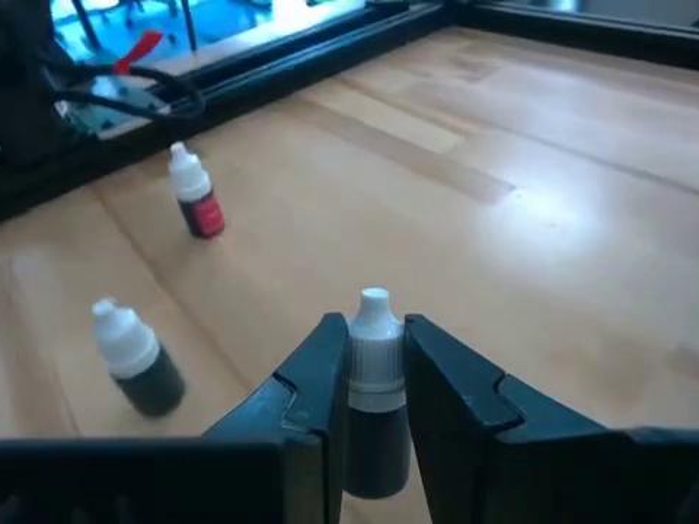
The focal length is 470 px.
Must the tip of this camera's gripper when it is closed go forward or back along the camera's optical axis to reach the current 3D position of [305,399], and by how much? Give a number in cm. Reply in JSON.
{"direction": "back", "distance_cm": 4.2}

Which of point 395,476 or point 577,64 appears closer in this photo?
point 395,476

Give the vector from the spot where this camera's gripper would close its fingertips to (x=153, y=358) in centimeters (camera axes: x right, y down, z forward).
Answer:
(-7.3, 1.3, 4.5)

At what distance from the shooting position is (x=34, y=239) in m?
0.262

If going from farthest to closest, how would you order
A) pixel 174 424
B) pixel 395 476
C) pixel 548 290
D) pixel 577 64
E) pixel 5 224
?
pixel 577 64, pixel 5 224, pixel 548 290, pixel 174 424, pixel 395 476

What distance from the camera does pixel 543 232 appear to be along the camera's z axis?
0.214 meters

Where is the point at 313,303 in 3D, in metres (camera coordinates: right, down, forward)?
(-0.015, 0.017, 0.199)

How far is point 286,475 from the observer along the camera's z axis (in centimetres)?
3.5

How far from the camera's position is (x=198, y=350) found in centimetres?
18.7

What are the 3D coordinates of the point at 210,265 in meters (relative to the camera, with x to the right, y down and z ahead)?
(-0.066, 0.002, 0.225)

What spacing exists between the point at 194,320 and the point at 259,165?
0.125 m

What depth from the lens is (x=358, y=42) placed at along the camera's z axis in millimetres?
388

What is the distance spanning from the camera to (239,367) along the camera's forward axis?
17.9cm

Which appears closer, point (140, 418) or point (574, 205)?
point (140, 418)

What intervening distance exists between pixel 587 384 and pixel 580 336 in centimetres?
2.0

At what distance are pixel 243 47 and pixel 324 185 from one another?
0.284 meters

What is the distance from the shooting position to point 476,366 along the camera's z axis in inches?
3.18

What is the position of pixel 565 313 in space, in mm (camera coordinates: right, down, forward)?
(81, 19, 179)

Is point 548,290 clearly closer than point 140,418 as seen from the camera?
No

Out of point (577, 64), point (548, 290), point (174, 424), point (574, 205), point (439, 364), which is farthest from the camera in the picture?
point (577, 64)

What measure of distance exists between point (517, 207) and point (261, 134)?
0.585 feet

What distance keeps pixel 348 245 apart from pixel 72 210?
0.176m

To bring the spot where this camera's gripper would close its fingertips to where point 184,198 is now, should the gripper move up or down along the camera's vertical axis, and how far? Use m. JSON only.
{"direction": "up", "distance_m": 0.049}

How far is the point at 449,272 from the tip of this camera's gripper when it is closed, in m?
0.100

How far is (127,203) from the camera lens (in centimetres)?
27.7

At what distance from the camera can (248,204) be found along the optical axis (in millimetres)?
260

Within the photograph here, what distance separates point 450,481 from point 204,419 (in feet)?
0.365
